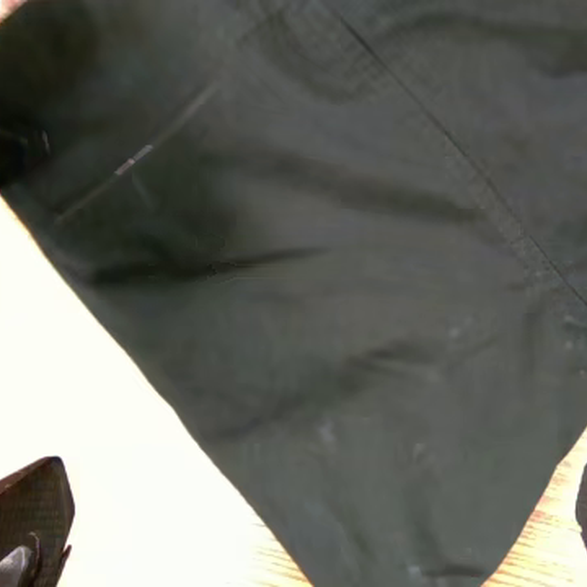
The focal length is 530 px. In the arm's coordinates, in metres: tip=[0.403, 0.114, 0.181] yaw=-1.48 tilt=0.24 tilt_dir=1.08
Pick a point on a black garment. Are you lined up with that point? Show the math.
Black garment: at (382, 203)
Going straight down, the gripper lands at: (413, 255)
Offset right in the picture ≈ -0.017 m
Offset up in the picture ≈ 0.027 m
Picture right, in the arm's axes = (cos(yaw), sin(yaw)) = (cos(-1.48), sin(-1.48)) = (0.091, -0.996)
Picture up, in the arm's axes = (-sin(yaw), cos(yaw)) = (0.996, 0.091)
Move = offset right × picture right + offset up × picture up = -0.017 × (0.091, -0.996) + 0.027 × (0.996, 0.091) = (0.025, 0.019) m
Goal = tip + move = (0.403, 0.114) + (0.025, 0.019) = (0.428, 0.133) m
Distance to move = √(0.025² + 0.019²) = 0.031 m
Lined up (within 0.02 m)? 0.031 ≥ 0.02, so no
